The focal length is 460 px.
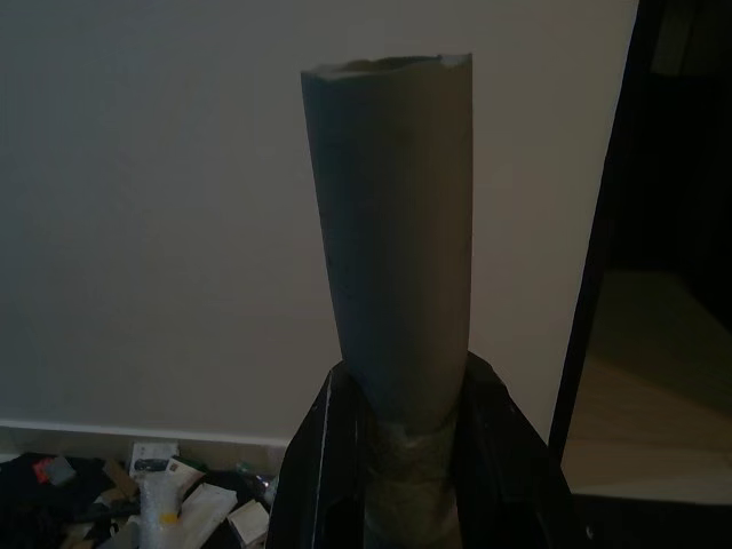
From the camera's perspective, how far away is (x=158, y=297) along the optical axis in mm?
827

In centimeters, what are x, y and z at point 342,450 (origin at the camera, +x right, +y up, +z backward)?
(-0.3, -2.7, -6.8)

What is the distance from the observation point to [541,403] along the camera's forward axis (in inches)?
32.09

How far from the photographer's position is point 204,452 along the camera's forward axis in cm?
94.5

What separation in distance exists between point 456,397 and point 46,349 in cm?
104.7

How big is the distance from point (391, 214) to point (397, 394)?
1.25 inches

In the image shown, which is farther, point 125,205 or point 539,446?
point 125,205

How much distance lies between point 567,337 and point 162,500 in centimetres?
75.5

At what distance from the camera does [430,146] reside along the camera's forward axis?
0.06 m

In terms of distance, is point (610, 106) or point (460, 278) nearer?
point (460, 278)

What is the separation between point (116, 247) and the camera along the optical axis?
804mm

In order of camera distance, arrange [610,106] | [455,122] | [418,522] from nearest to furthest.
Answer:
[455,122], [418,522], [610,106]

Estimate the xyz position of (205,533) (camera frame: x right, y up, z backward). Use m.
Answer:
(-0.274, -0.472, -0.823)

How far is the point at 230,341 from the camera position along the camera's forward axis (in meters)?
0.84

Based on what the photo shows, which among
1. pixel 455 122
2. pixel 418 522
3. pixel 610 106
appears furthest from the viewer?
pixel 610 106

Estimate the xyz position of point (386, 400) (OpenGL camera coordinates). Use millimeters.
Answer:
(4, -23, -79)

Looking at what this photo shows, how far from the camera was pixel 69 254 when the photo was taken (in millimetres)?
822

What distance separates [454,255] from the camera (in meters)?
0.07

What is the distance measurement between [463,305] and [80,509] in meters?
1.08

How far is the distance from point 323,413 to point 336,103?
1.92 inches

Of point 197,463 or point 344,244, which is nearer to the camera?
point 344,244

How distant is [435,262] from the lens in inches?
2.63

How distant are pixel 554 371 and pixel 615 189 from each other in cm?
31.8
